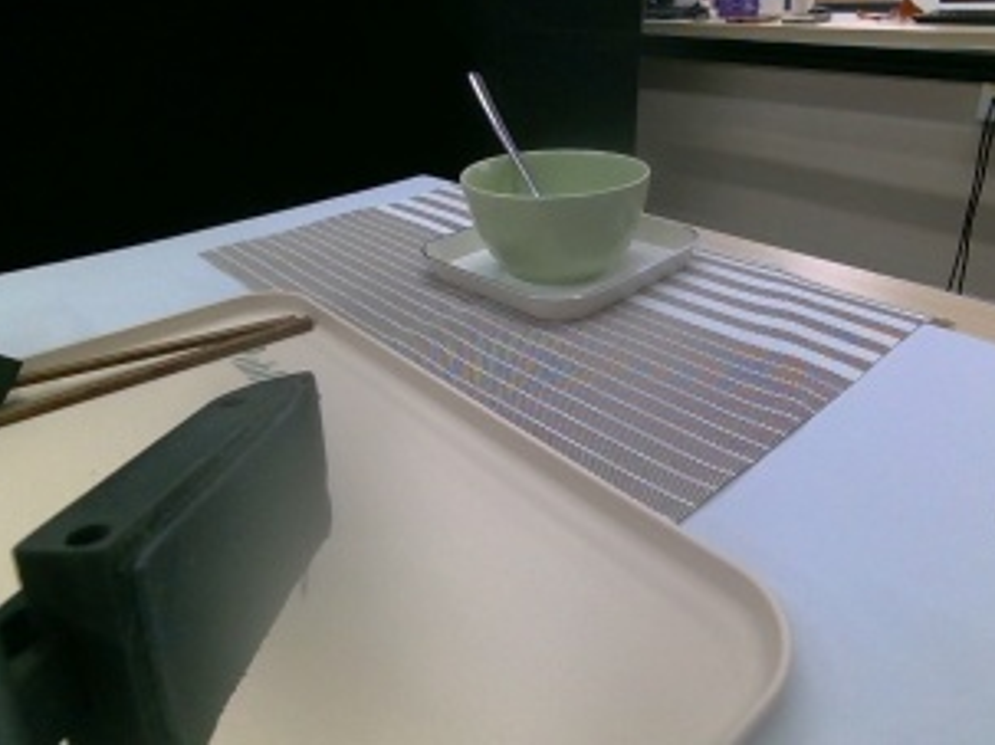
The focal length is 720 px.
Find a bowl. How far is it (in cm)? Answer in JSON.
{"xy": [556, 237], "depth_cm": 41.9}
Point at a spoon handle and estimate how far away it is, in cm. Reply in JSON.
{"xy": [510, 146], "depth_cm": 49.9}
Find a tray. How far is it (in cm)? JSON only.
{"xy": [517, 615], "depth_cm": 22.5}
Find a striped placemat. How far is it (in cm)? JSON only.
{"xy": [661, 388], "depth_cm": 34.7}
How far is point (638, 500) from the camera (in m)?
0.274
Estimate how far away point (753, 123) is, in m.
1.634
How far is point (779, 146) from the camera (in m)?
1.612
